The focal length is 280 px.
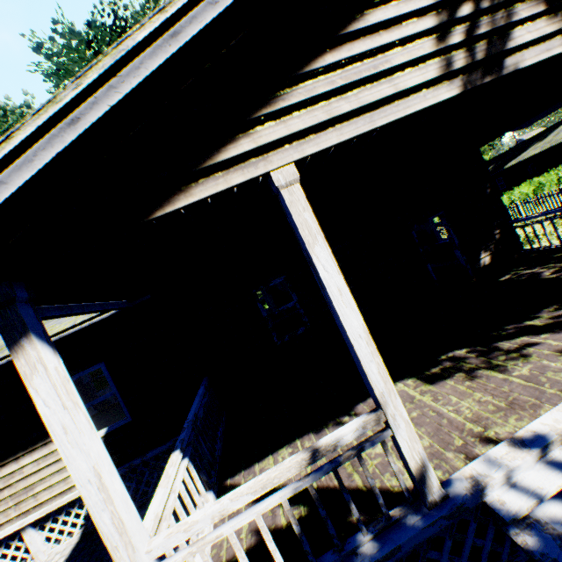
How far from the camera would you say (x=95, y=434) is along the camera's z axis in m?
2.37

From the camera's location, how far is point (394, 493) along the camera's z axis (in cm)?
301

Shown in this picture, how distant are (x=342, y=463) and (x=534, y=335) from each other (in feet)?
13.4

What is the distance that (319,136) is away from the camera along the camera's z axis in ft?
8.55

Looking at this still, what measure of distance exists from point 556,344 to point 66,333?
845cm

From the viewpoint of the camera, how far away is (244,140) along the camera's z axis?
2504mm

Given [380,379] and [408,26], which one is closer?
[380,379]

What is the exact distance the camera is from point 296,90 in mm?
2594

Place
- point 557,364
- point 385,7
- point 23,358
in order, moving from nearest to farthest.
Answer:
point 23,358, point 385,7, point 557,364

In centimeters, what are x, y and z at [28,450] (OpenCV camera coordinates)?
(-586, 395, 653)

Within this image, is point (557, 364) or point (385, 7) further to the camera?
point (557, 364)

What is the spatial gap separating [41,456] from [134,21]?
15.7 m

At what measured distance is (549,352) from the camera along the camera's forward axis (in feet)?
13.1

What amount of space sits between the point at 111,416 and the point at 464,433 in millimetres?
14821

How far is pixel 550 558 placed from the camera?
215 cm

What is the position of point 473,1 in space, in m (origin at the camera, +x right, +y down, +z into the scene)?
(2.00, -2.90, 2.92)

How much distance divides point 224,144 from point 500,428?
13.8 feet

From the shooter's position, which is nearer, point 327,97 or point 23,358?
point 23,358

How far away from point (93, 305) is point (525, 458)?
5683 mm

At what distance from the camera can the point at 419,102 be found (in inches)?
109

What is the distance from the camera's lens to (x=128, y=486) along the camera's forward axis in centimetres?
800

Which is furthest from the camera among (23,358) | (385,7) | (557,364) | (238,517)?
(557,364)

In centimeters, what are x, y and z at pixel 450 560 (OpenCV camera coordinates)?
(164, 271, 272)
